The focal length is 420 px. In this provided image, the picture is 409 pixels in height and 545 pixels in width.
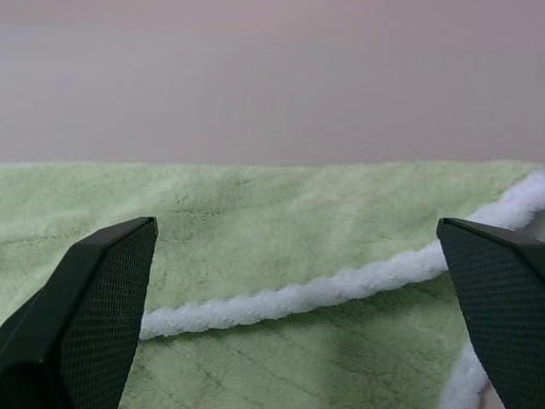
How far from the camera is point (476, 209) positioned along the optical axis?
0.141 m

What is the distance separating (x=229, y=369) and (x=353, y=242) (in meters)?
0.057

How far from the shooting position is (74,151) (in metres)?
0.227

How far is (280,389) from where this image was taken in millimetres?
123

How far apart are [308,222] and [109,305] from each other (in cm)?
9.2

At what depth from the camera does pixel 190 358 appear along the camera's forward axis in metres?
0.132

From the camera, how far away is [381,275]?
13.2 centimetres

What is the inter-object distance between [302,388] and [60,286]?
0.267 ft

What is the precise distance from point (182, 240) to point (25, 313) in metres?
0.097

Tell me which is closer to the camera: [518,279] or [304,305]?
[518,279]

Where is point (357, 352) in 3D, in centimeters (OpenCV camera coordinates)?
(2.5, 4.4, 12.6)

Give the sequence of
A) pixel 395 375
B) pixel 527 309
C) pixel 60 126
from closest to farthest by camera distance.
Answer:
pixel 527 309 → pixel 395 375 → pixel 60 126

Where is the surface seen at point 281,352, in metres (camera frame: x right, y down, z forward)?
(0.003, 0.045, 0.129)

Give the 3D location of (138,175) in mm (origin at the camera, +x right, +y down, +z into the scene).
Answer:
(-64, -14, 196)

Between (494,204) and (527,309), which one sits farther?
(494,204)

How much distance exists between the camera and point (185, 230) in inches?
6.32

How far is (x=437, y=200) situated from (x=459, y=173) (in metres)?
0.015

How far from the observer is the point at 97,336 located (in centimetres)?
6.8

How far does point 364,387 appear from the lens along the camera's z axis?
4.72 inches

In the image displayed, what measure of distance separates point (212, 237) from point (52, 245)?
7.4 cm

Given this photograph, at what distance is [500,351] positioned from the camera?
0.081 meters

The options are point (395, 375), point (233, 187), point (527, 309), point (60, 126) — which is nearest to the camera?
point (527, 309)

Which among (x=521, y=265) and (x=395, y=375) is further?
(x=395, y=375)
